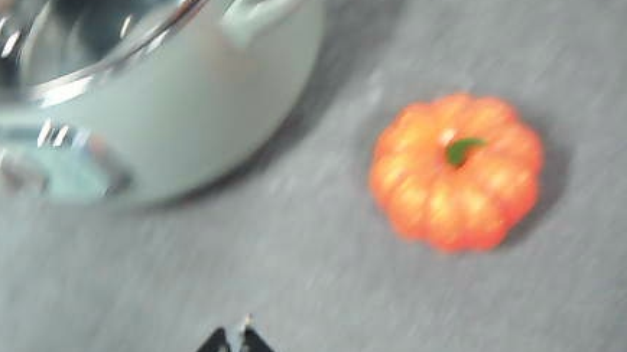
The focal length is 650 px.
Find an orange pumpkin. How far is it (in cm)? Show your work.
Position in the image: (458, 163)
Edges: (373, 160), (538, 184)
Span in the image = √((538 - 373)² + (184 - 160)²) = 167 px
Real span ≈ 8.0 cm
Depth = focal length · real span / span in the image = 650 · 8.0 / 167 = 31.1 cm
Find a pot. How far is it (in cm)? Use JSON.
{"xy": [111, 32], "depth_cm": 49.8}
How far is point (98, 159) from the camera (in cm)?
35.4
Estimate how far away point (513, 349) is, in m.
0.323
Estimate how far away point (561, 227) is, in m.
0.339
